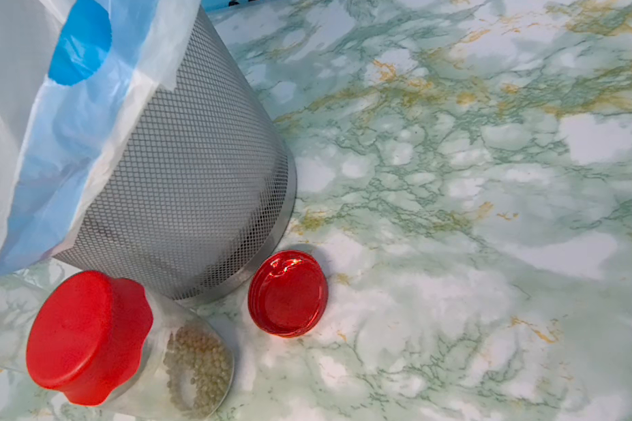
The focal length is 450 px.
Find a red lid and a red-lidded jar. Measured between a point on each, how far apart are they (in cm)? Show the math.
Red lid: at (93, 319), depth: about 25.8 cm
Red-lidded jar: at (125, 350), depth: about 26.0 cm
Gap in the image plane: about 2.4 cm
Depth gap = 26.0 - 25.8 = 0.2 cm
Total distance = sqrt(gap in the image plane^2 + depth gap^2) = sqrt(2.4^2 + 0.2^2) = 2.4 cm
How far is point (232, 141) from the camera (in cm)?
33.0
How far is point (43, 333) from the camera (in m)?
0.266
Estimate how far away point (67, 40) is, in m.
0.163
